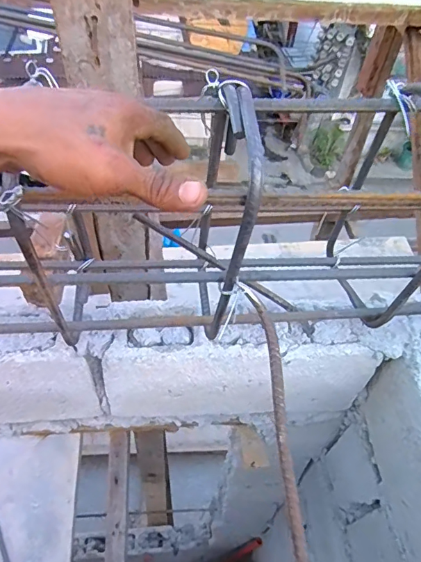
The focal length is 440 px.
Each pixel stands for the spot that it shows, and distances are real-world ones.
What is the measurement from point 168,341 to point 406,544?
444 mm

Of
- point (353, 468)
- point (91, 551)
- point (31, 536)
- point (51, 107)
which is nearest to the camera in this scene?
point (51, 107)

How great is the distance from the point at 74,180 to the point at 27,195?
0.10 metres

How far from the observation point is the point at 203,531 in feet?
6.13

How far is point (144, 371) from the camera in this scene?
0.60 m

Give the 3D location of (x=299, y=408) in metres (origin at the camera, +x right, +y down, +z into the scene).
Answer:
(0.149, 0.215, 0.739)

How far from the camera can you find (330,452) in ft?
2.93

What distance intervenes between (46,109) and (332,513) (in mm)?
951

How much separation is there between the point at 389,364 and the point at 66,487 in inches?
39.54

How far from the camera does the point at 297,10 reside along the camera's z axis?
114.7cm

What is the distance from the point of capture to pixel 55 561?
110.4 cm

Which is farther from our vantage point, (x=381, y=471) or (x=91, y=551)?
(x=91, y=551)

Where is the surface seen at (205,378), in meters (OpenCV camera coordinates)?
(-0.006, 0.140, 0.627)

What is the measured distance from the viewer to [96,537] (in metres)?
1.85

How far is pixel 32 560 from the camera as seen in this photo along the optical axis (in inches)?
43.54

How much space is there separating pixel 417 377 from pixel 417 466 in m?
0.12

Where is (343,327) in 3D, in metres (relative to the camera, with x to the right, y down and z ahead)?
(0.187, 0.066, 0.616)

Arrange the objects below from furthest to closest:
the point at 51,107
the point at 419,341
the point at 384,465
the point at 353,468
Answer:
the point at 353,468 → the point at 384,465 → the point at 419,341 → the point at 51,107

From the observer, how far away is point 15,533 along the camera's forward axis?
3.795ft

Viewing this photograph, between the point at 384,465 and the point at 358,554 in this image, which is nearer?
the point at 384,465

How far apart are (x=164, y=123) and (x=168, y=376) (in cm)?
40.7

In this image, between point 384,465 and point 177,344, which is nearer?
point 177,344

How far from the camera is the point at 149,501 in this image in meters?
2.11
